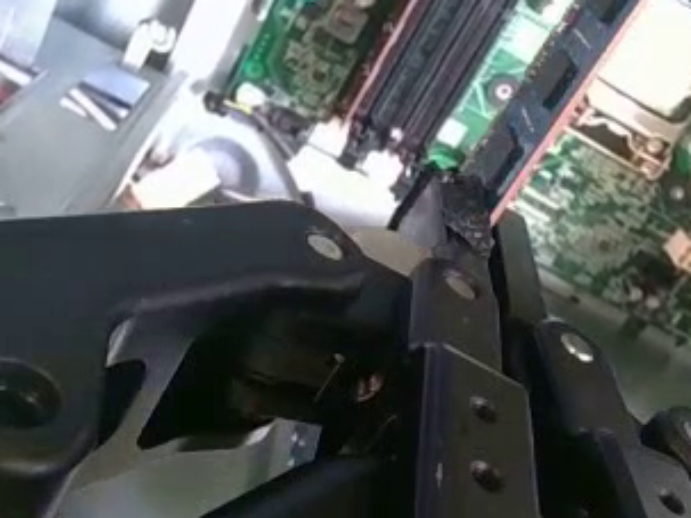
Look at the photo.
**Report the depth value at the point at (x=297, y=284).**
About 11 centimetres from the camera.

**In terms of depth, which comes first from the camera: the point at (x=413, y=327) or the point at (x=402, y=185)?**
The point at (x=413, y=327), it seems.

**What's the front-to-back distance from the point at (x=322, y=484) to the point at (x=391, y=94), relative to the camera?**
Depth difference is 21 centimetres.

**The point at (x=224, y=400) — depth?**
That's 11 centimetres.

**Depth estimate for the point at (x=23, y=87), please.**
That's 25 centimetres.

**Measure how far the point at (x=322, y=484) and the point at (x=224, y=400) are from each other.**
roughly 3 centimetres

